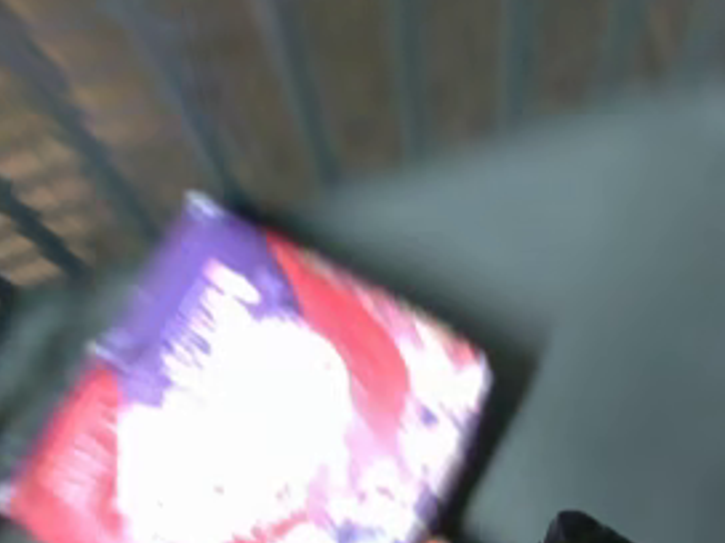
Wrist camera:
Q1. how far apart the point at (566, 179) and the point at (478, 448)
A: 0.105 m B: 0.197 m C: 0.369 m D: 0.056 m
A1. A

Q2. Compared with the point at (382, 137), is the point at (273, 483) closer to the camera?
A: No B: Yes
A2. B

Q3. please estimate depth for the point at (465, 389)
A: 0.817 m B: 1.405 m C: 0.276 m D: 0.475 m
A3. C

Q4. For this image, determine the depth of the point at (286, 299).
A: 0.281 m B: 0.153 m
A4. A

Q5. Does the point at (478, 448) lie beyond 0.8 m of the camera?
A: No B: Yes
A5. A

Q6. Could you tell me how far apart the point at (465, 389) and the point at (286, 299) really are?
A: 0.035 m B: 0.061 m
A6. B

